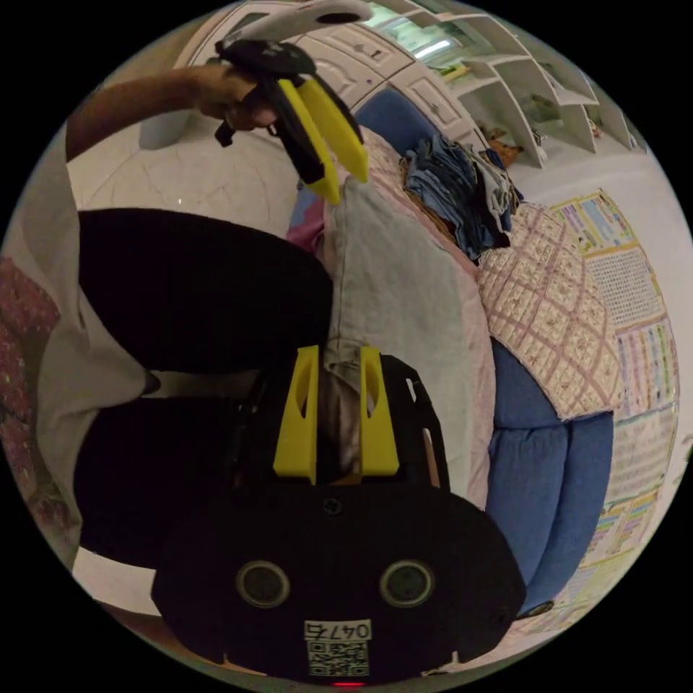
Operator: What's the depth to point (533, 390) (inches)?
Robot: about 38.8 inches
Operator: Now find how far point (451, 218) is from point (521, 403). (in inches)
Robot: about 50.9 inches
Operator: Quick check: how far is point (525, 333) from point (533, 390) (inches)?
Robot: about 14.6 inches
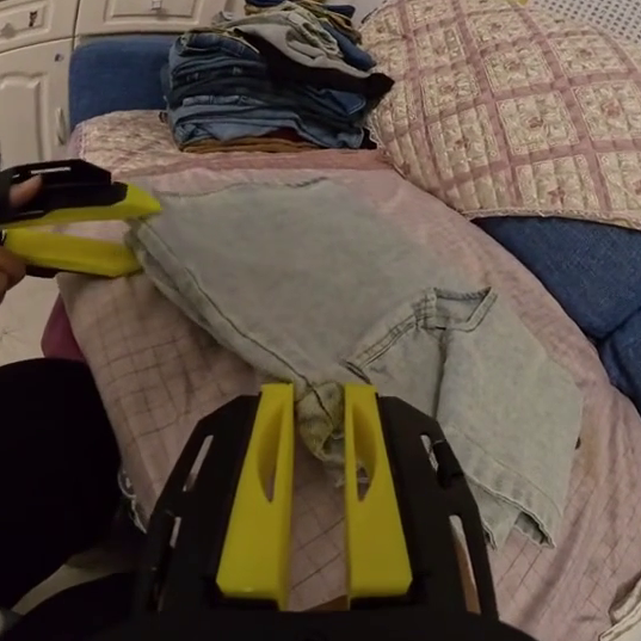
Operator: What's the depth to point (277, 118) (inches)?
Robot: about 49.1 inches
Operator: Now find how far point (146, 425) is from point (137, 474). (in inches)
Robot: about 2.4 inches
Operator: Quick check: how far is point (534, 162) from point (604, 383) (inches)?
Robot: about 29.6 inches
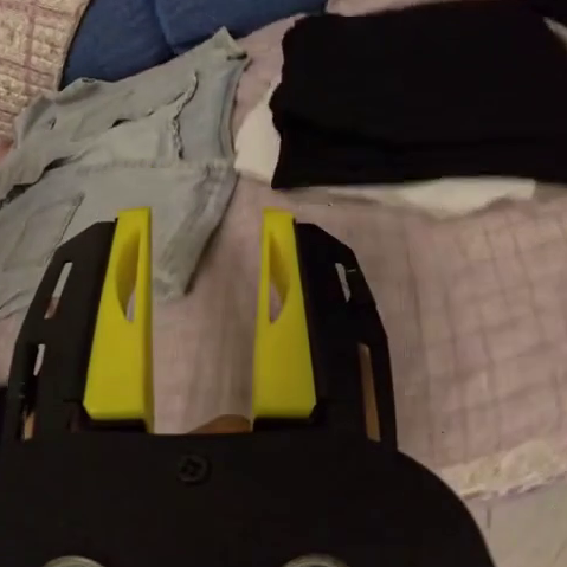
Operator: What's the depth to point (6, 343) (inches)?
Robot: about 18.4 inches
Operator: Now find how far point (0, 234) is from point (160, 98). (in inches)
Robot: about 25.0 inches
Operator: Quick check: how far is point (78, 135) from point (379, 194) (inches)?
Robot: about 40.5 inches
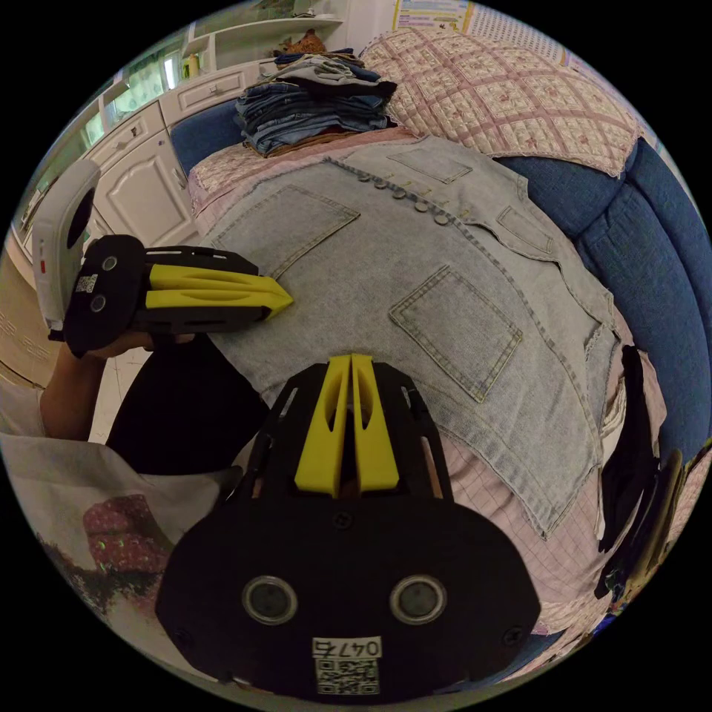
Operator: What's the depth to point (271, 317) (inches)?
Robot: about 14.7 inches
Operator: Now find how far point (274, 332) is from point (271, 317). (in inches)
Robot: about 1.3 inches
Operator: Quick check: how far is point (268, 302) from point (471, 475) (inches)?
Robot: about 18.9 inches
